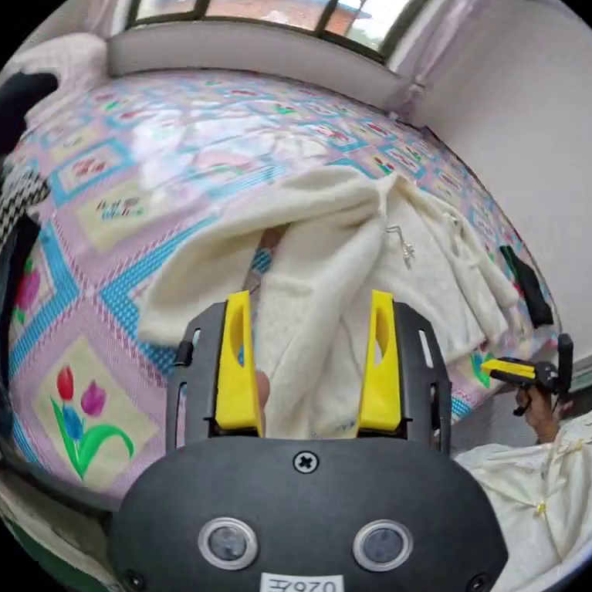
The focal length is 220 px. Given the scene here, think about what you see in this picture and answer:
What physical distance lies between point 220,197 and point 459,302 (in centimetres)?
57.5

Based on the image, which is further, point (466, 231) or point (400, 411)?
point (466, 231)

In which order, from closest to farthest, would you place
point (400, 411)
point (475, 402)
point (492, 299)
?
point (400, 411)
point (475, 402)
point (492, 299)

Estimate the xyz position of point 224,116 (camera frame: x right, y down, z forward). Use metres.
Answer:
(-0.254, -0.602, 0.567)

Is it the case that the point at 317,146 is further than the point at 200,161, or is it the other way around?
the point at 317,146

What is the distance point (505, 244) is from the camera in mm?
788

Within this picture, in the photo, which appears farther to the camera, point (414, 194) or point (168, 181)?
point (414, 194)

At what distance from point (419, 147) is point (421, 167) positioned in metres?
0.418

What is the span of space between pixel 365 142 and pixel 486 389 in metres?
0.980

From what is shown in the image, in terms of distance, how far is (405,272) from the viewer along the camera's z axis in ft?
1.317

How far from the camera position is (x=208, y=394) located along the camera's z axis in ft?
0.229

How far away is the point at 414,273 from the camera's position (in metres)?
0.408

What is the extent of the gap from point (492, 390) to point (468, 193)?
1160mm

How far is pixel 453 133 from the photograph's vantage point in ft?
3.848

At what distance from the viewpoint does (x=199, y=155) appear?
44.1cm

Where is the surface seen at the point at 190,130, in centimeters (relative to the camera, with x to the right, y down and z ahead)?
(-32.0, -48.1, 48.9)

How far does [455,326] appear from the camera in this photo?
1.263 ft

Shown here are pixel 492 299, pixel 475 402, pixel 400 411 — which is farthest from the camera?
pixel 492 299

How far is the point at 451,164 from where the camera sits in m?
1.153

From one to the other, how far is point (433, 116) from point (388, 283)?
208.1 centimetres

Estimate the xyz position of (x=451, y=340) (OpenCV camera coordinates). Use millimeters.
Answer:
(313, 91, 366)

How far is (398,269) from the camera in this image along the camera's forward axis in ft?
1.305

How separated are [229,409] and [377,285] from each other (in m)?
0.336
